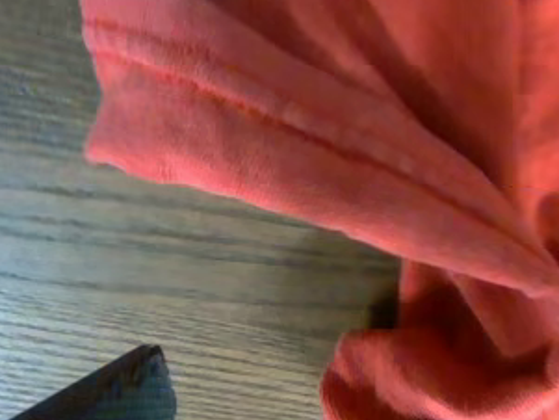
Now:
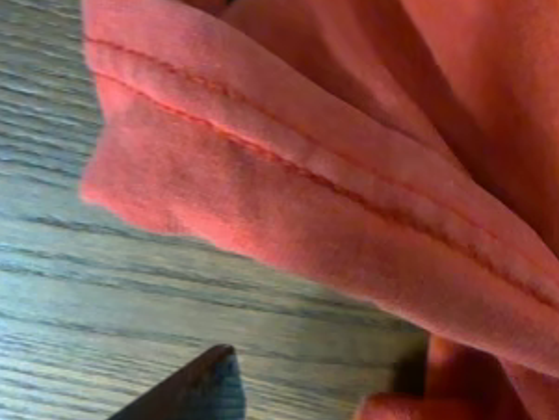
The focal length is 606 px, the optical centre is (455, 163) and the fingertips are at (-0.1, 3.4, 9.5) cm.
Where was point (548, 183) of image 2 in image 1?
[491, 132]
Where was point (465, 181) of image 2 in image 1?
[417, 128]
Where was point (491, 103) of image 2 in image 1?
[436, 63]
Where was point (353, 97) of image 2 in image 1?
[318, 60]
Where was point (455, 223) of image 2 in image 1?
[409, 161]
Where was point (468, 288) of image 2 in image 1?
[423, 212]
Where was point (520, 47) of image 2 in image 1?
[458, 15]
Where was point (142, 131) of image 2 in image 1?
[136, 93]
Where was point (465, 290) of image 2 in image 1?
[420, 213]
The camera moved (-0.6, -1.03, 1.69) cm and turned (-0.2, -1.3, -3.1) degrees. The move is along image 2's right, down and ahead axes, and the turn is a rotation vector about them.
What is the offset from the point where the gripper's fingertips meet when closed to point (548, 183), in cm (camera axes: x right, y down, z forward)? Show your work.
In image 1: (491, 132)
Lens distortion: small
With the camera's turn undone = (491, 132) rotated by (0.2, 1.3, 3.1) degrees = (507, 132)
Shift in y = 132 - 183 = -51 px
Pixels from centre = 132 - 163 = -31 px
Depth = (focal length * move down - pixels from centre * move ahead) / shift = (606 * (-1.03) - (-31) * 1.69) / (-51) = (-624.18 - (-52.39)) / (-51) = -571.79 / (-51) = 11.2 cm
Right of the camera = (x - centre x) * depth / focal length = (548 - 455) * 11.2 / 606 = 1.7 cm
Down from the camera = (y - centre y) * depth / focal length = (183 - 163) * 11.2 / 606 = 0.4 cm
Offset = (right, down, depth) - fingertips = (1.7, 0.4, 11.2) - (-0.1, 3.4, 9.5) = (1.8, -3.0, 1.7) cm
Between the fingers? no
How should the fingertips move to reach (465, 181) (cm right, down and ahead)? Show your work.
In image 1: (417, 128)
Lens distortion: small
With the camera's turn undone = (417, 128) rotated by (0.2, 1.3, 3.1) degrees = (433, 124)
Shift in y = 124 - 181 = -57 px
Pixels from centre = 124 - 163 = -39 px
Depth = (focal length * move down - pixels from centre * move ahead) / shift = (606 * (-1.03) - (-39) * 1.69) / (-57) = (-624.18 - (-65.91)) / (-57) = -558.27 / (-57) = 9.8 cm
Right of the camera = (x - centre x) * depth / focal length = (465 - 455) * 9.8 / 606 = 0.2 cm
Down from the camera = (y - centre y) * depth / focal length = (181 - 163) * 9.8 / 606 = 0.3 cm
Offset = (right, down, depth) - fingertips = (0.2, 0.3, 9.8) - (-0.1, 3.4, 9.5) = (0.3, -3.1, 0.3) cm
Between the fingers? no
